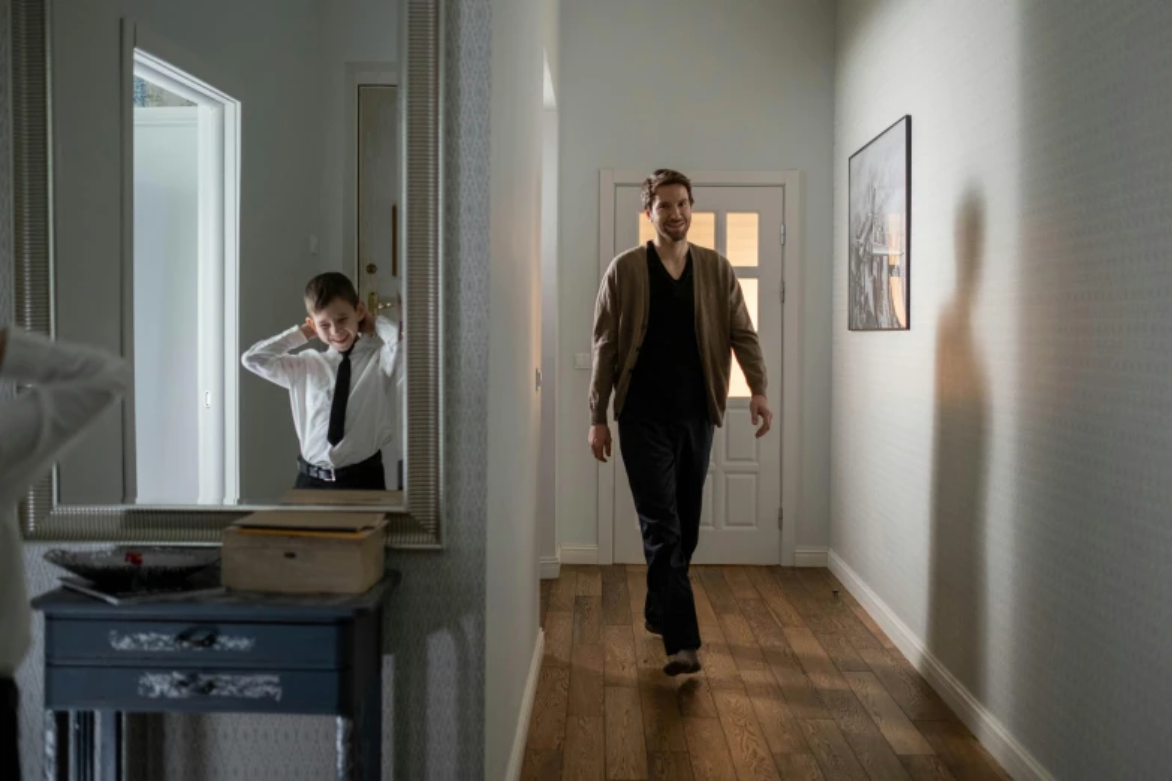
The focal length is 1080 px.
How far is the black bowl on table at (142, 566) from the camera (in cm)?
193.9
